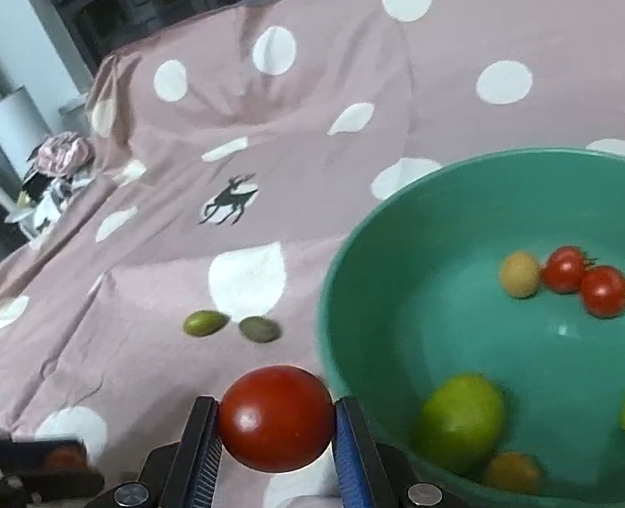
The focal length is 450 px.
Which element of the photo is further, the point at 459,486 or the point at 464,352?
the point at 464,352

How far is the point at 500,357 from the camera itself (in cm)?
23.1

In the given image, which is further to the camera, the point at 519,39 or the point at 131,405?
the point at 519,39

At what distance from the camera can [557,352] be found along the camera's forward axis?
22.0 cm

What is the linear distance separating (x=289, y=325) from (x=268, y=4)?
50.8cm

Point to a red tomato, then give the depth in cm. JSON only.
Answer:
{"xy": [277, 428], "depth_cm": 10.4}

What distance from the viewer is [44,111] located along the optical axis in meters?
1.34

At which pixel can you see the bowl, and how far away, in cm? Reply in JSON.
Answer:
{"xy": [353, 262], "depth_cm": 22.6}

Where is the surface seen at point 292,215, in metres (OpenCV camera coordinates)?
(-0.019, -0.036, 0.431)

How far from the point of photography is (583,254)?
23.6 cm

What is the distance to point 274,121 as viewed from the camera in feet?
2.13

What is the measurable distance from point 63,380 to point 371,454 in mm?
327

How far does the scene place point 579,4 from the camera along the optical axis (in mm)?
414

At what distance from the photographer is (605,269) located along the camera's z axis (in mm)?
220

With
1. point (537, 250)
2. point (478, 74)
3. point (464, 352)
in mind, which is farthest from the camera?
point (478, 74)

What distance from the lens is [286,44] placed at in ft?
1.97

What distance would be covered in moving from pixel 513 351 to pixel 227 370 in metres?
0.19

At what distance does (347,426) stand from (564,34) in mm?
535

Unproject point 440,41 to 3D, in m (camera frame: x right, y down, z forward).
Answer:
(0.167, -0.273, 0.518)
